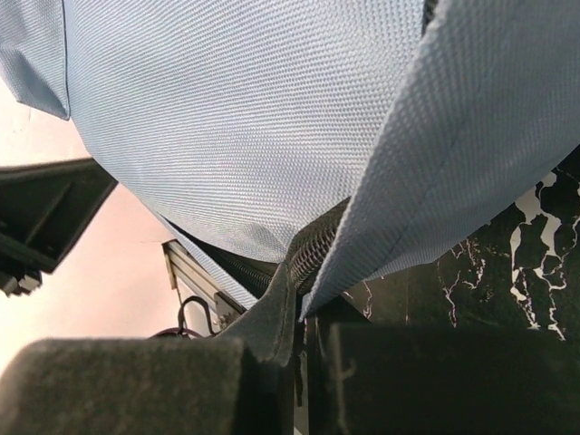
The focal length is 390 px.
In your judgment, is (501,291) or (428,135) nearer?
(428,135)

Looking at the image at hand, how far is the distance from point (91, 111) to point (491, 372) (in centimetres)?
23.3

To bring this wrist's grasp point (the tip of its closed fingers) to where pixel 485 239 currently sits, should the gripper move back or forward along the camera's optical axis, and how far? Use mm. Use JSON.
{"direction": "forward", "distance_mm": 42}

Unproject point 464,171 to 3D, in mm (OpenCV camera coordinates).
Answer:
(41, -11, 91)

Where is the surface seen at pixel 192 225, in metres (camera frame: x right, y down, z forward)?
(-0.049, 0.004, 0.200)

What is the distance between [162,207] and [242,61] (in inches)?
4.16

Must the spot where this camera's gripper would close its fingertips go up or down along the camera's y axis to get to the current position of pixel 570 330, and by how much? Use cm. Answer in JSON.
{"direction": "down", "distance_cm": 3.1}

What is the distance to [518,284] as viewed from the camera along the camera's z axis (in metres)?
0.182

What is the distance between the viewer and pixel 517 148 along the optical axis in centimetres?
9.8

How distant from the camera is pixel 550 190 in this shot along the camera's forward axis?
15.9 centimetres

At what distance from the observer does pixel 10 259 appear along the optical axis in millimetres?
249

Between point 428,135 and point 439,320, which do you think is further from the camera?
point 439,320

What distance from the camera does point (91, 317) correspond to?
2.244 ft

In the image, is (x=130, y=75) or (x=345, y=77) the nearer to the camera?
(x=345, y=77)

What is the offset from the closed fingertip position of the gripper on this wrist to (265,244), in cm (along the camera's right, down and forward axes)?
(-1.0, -0.8, 2.1)

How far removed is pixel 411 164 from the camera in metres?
0.081

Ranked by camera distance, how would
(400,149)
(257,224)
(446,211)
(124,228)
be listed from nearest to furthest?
1. (400,149)
2. (446,211)
3. (257,224)
4. (124,228)

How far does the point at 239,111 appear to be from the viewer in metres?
0.145

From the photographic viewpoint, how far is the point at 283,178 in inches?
5.82

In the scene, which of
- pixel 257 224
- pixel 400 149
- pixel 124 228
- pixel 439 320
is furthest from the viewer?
pixel 124 228

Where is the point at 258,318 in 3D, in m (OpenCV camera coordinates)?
(-0.007, 0.023, 0.091)

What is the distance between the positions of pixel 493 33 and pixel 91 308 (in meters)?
0.743

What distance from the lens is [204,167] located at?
17.3cm

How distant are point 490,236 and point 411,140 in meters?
0.137

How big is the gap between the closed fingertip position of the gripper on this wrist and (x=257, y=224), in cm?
2.6

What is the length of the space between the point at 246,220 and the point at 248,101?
0.052 metres

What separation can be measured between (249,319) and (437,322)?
6.90 inches
